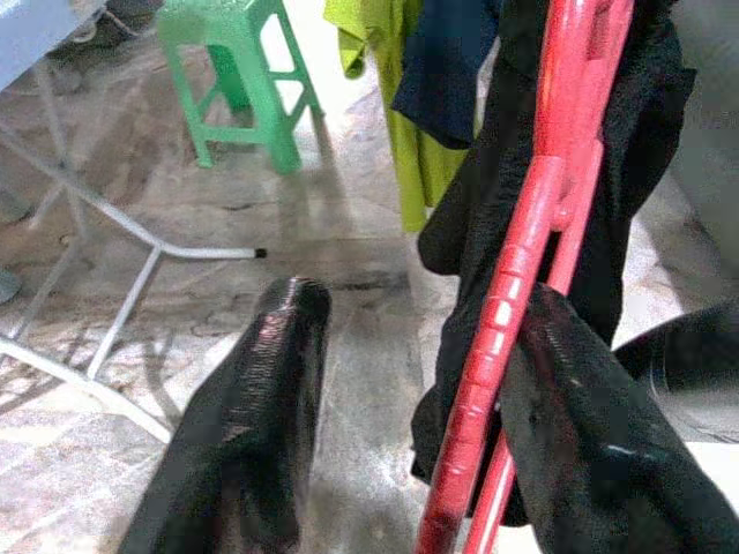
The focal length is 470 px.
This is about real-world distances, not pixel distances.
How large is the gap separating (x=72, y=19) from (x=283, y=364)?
20.30 inches

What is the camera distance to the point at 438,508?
7.4cm

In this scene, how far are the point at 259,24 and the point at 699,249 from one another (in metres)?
1.15

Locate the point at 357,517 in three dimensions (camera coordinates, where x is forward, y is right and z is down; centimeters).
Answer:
(79.5, -2.9, 40.6)

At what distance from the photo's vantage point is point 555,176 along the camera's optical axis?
8.1 centimetres

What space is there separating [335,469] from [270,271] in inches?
19.09

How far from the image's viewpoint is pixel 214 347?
39.57 inches

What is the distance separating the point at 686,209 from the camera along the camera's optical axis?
1.13 meters

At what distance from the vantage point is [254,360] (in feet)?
0.22

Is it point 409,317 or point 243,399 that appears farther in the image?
point 409,317

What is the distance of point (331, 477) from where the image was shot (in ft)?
2.75

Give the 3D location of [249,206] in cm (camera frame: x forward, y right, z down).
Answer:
(125.8, -33.5, -19.9)

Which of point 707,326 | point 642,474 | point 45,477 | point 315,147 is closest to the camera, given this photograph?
point 642,474

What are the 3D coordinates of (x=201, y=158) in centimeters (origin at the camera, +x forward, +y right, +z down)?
(135.3, -50.3, -35.3)

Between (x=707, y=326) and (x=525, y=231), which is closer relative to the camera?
(x=525, y=231)

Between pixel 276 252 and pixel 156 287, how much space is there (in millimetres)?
296

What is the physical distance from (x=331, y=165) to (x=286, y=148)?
0.439ft

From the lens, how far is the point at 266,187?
51.08 inches

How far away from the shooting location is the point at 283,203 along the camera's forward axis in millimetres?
1254

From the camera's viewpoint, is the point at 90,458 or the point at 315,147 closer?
the point at 90,458

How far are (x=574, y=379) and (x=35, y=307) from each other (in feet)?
3.94

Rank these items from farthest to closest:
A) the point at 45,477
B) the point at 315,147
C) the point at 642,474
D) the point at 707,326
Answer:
1. the point at 315,147
2. the point at 45,477
3. the point at 707,326
4. the point at 642,474

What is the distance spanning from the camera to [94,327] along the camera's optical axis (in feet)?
3.47
